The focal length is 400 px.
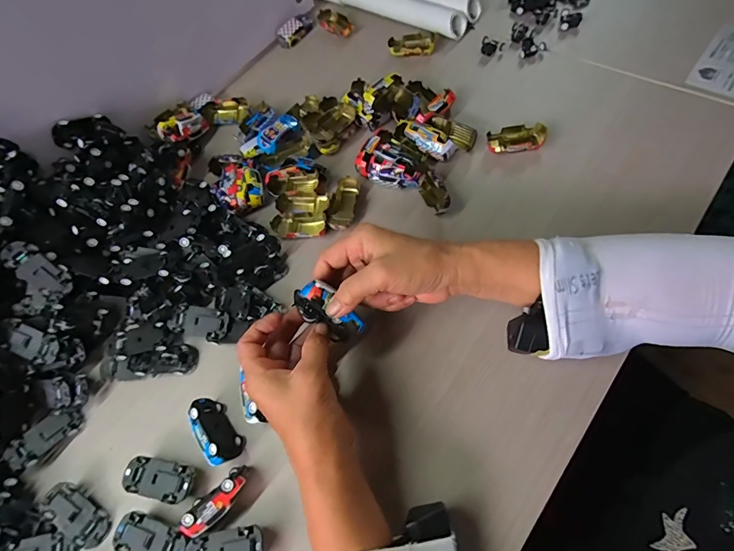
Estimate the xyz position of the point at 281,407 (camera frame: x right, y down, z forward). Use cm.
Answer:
(-6.3, 9.8, 29.5)

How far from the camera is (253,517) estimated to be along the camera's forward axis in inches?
12.95

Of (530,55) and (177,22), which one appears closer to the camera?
(530,55)

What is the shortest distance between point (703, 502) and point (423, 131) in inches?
15.37

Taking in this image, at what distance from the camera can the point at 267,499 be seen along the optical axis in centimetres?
33.6

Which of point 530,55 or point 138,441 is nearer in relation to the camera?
point 138,441

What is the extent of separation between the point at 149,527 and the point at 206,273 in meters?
0.224

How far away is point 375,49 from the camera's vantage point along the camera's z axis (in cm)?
54.6

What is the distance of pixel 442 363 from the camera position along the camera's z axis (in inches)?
14.28

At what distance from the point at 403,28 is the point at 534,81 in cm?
19.6

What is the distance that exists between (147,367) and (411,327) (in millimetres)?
264

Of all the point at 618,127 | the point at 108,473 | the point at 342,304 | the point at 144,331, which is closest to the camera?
the point at 342,304

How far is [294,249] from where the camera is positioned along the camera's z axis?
440 millimetres

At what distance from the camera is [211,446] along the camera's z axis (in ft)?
1.091

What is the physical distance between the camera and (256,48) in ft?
1.930

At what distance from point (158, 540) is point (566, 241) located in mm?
402

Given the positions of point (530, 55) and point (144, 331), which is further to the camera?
point (530, 55)

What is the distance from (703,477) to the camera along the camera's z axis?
0.226 m

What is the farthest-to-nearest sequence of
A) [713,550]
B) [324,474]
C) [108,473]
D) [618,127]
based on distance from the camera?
[618,127] > [108,473] > [324,474] > [713,550]

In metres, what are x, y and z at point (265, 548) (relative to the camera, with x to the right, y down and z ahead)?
(-0.081, 0.217, 0.317)

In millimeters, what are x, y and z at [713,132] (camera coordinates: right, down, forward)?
(370, -153, 425)

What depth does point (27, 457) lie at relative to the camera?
1.191 feet

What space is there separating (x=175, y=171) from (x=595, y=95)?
1.667 ft
